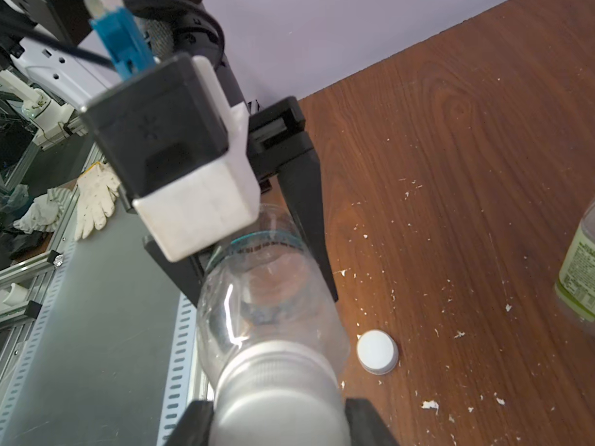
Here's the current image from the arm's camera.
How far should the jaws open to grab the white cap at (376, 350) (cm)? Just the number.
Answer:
3.8
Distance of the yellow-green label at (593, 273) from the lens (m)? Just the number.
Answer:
0.222
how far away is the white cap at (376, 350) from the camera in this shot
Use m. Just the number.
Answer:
0.333
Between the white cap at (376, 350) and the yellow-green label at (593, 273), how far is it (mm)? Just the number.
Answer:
178
